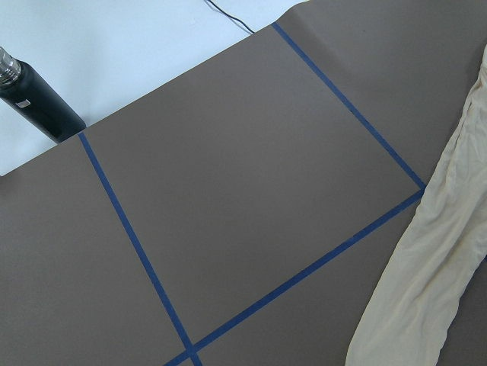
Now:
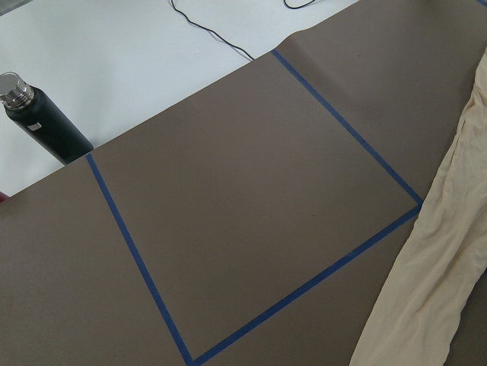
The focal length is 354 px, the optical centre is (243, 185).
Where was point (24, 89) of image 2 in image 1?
[10, 64]
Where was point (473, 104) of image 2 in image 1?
[480, 85]
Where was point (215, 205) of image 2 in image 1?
[214, 188]
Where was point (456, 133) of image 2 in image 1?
[461, 115]
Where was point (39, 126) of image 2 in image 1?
[27, 103]
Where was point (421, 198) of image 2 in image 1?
[424, 183]
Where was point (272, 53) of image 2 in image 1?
[273, 27]
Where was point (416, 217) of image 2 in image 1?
[418, 202]
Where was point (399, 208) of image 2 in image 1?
[401, 193]
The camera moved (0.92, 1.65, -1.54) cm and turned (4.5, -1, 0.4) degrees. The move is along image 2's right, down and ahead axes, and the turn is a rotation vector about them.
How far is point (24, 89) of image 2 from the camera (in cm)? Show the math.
In image 1: (10, 64)
Lens distortion: small
With the camera's turn undone = (10, 64) rotated by (-4.5, 1, -0.4) degrees = (23, 97)
Shift in y = 97 - 89 = 8 px, too small to triangulate
Depth ~ 58.6 cm
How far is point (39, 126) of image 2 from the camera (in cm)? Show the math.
In image 1: (27, 103)
Lens distortion: small
With the camera's turn undone = (27, 103) rotated by (-4.5, 1, -0.4) degrees = (38, 134)
Shift in y = 134 - 126 = 8 px, too small to triangulate
Depth ~ 62.1 cm
